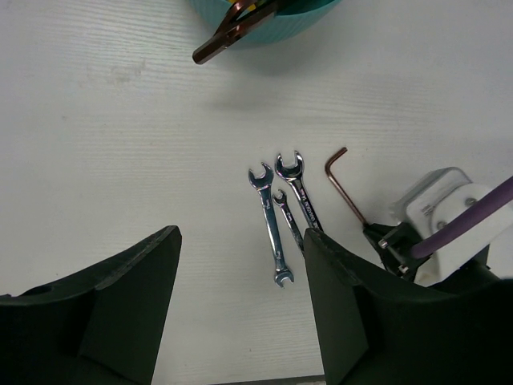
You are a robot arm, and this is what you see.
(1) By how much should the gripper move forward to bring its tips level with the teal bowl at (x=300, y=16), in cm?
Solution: 12.9 cm.
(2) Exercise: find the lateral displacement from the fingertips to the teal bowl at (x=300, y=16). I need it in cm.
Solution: Right 3.4 cm.
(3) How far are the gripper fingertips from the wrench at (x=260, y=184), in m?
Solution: 0.163 m.
